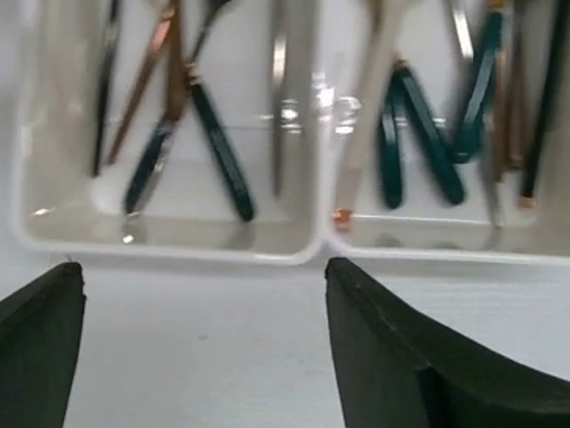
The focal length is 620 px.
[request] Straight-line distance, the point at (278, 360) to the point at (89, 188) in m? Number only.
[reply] 0.150
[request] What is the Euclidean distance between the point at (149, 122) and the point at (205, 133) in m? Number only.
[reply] 0.035
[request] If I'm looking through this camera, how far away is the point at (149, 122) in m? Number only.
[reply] 0.357
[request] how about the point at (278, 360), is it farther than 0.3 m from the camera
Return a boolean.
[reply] true
